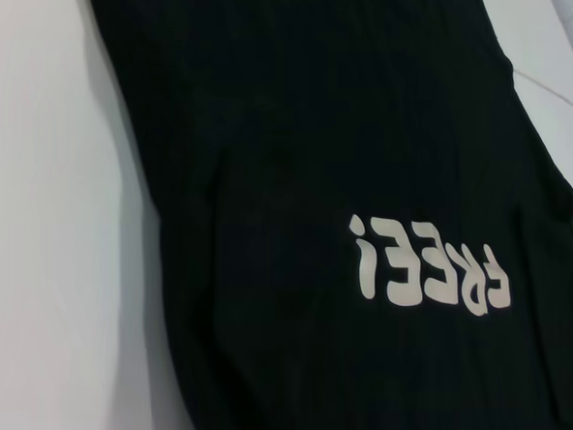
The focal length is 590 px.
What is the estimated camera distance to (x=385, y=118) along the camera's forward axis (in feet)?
1.279

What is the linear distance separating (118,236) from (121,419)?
0.211 feet

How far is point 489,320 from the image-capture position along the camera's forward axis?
0.382 metres

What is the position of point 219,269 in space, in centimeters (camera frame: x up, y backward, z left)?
(-2.1, -22.4, 2.6)

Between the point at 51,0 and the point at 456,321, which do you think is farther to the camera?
the point at 456,321

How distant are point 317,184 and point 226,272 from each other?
0.096 metres

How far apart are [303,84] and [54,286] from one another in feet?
0.631

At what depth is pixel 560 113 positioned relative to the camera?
0.717 meters

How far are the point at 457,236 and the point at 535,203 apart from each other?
159 millimetres

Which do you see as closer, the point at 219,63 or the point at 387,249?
the point at 219,63

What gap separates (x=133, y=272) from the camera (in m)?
0.215

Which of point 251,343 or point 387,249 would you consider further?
point 387,249

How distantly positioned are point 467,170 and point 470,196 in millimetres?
23

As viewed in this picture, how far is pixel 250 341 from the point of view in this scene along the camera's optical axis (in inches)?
8.75

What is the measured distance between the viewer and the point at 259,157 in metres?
0.272

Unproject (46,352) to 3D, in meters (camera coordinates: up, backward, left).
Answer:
(-0.043, -0.183, 0.074)

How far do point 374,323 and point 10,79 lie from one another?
195 millimetres

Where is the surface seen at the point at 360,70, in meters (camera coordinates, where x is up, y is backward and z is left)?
(0.096, -0.392, -0.049)

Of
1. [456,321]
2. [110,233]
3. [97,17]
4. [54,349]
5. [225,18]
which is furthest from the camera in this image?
[456,321]

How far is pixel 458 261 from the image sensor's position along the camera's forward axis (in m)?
0.381

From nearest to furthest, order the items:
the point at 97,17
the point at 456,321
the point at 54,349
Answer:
1. the point at 54,349
2. the point at 97,17
3. the point at 456,321

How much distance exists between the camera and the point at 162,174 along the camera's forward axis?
232mm

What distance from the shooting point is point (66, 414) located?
17.9 cm
